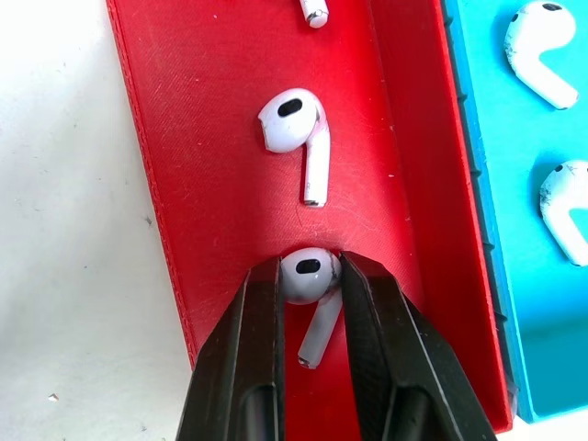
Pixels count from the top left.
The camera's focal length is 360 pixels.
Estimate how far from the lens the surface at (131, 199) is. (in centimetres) Roughly 10.6 centimetres
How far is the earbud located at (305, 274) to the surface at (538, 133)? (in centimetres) Roughly 9.0 centimetres
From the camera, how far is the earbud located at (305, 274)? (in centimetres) Roughly 9.8 centimetres
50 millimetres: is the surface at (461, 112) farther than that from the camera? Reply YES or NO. YES
